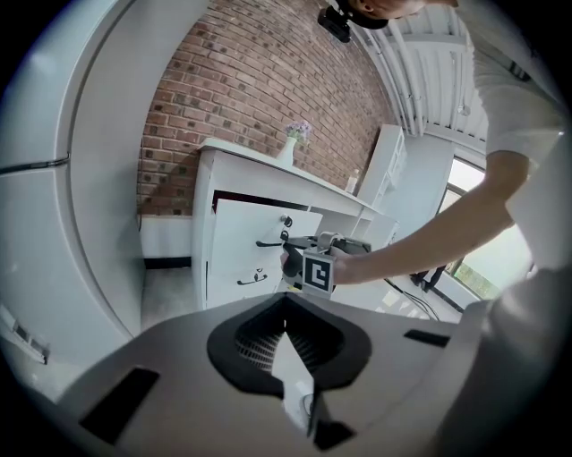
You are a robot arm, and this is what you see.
Q1. hey which is further back, the point at (167, 284) or the point at (257, 225)
Use a full sentence.
A1. Seen from the camera, of the point at (167, 284) and the point at (257, 225) the further one is the point at (167, 284).

Q2. hey which is further back, the point at (350, 122) or the point at (273, 305)
Use a full sentence.
A2. Seen from the camera, of the point at (350, 122) and the point at (273, 305) the further one is the point at (350, 122).

Q3. hey which is further back, the point at (328, 207) or the point at (371, 120)
Use a full sentence.
A3. Seen from the camera, of the point at (328, 207) and the point at (371, 120) the further one is the point at (371, 120).

Q4. How far into the scene is the point at (369, 293), counting from the camera? Use a full sentence.
A4. Judging by eye, the point at (369, 293) is 116.7 centimetres from the camera.

Q5. Estimate the distance that separates the point at (371, 120) and the point at (350, 122). Use a full sentence.
A5. The estimated distance from the point at (350, 122) to the point at (371, 120) is 49.9 centimetres.

